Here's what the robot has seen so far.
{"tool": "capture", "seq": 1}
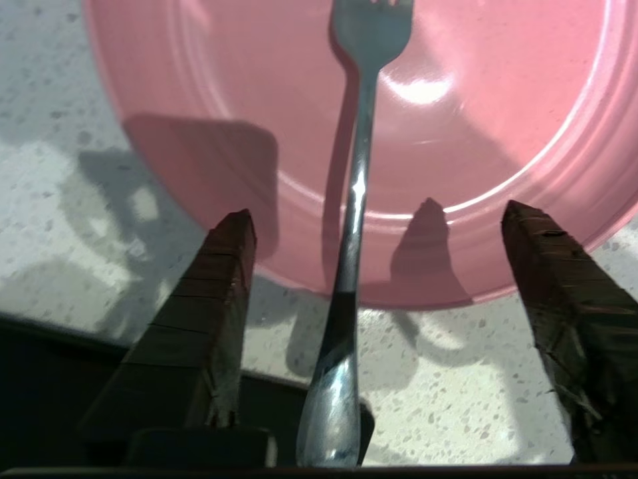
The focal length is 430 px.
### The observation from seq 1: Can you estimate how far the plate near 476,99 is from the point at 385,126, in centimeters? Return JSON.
{"result_cm": 3.2}

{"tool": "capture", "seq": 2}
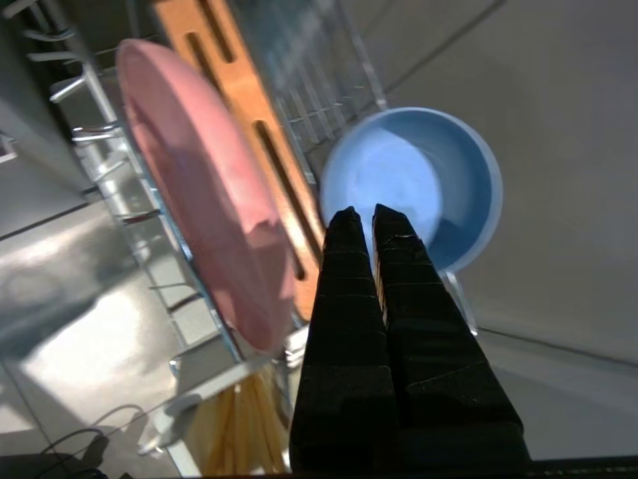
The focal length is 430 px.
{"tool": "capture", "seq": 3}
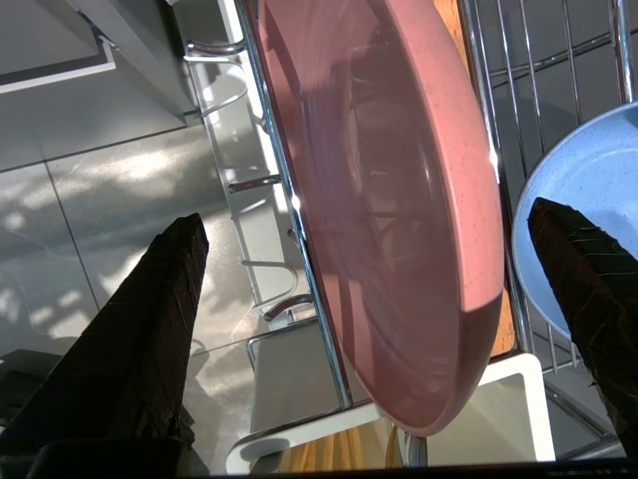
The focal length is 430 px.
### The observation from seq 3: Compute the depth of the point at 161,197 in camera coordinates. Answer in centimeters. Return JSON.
{"result_cm": 74.9}

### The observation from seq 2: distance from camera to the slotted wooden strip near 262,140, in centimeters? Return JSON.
{"result_cm": 32.4}

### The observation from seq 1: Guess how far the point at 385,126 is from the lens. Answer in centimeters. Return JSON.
{"result_cm": 15.0}

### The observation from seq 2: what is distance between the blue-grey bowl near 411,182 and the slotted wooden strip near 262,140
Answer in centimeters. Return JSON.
{"result_cm": 11.6}

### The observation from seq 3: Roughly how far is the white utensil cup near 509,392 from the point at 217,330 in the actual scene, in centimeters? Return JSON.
{"result_cm": 62.3}

